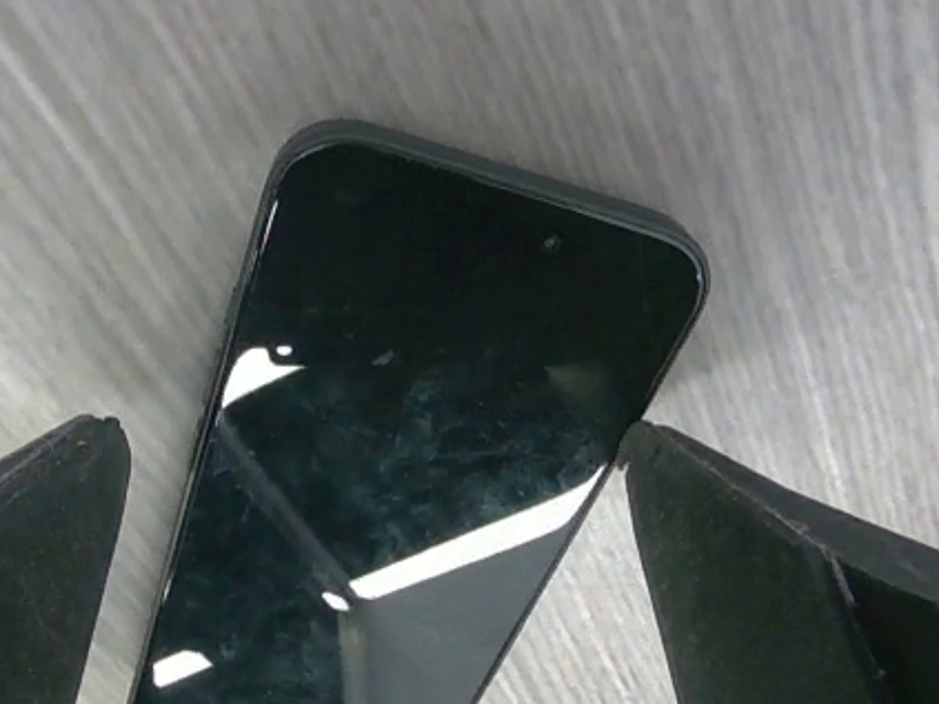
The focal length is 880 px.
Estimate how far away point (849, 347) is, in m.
0.152
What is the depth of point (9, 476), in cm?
11.3
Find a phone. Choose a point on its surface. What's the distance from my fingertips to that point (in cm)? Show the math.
Where the fingertips would meet: pixel (375, 442), depth: about 14.9 cm
Phone: pixel (453, 329), depth: about 14.0 cm
Ahead = object depth - fingertip depth = 14.0 - 14.9 = -0.9 cm
Right of the fingertips: about 1.3 cm
Down from the fingertips: about -1.9 cm
Straight-line distance = sqrt(ahead^2 + right^2 + down^2) = sqrt((-0.9)^2 + 1.3^2 + (-1.9)^2) = 2.5 cm
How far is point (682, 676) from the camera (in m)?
0.125
